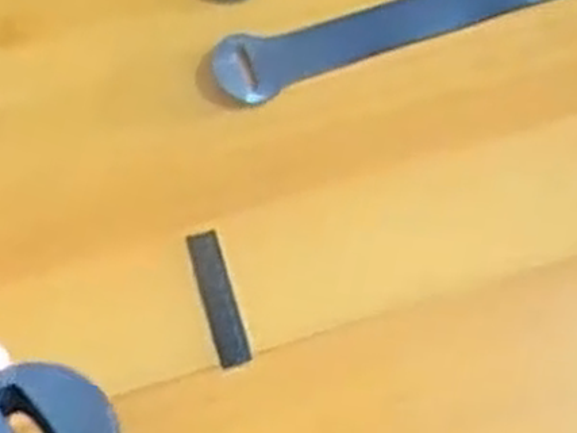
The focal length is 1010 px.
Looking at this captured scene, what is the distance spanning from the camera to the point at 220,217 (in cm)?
35.4

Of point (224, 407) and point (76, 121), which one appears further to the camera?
point (76, 121)

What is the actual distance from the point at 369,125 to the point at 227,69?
0.055 meters

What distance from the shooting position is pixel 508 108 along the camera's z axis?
1.204 feet

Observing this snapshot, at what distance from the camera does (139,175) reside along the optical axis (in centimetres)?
36.0

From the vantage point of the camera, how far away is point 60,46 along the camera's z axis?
37.9 centimetres

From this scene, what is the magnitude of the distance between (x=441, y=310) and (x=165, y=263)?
9.5 cm

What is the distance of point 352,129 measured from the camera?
365mm

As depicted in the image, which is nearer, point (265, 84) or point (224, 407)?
point (224, 407)

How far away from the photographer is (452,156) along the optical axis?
0.361 meters

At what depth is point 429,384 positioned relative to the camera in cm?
33.6

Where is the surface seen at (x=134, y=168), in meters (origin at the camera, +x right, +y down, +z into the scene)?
(-0.055, -0.017, 0.361)

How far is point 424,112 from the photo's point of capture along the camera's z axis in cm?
36.7

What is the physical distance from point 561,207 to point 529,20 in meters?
0.075

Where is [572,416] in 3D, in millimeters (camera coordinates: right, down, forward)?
(91, 64, 335)

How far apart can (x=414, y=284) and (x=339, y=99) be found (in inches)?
2.87

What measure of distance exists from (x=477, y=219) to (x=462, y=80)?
54 millimetres

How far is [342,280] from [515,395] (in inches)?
2.63

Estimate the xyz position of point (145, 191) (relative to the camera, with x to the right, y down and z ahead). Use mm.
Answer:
(-51, -9, 358)

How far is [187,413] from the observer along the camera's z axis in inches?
13.06
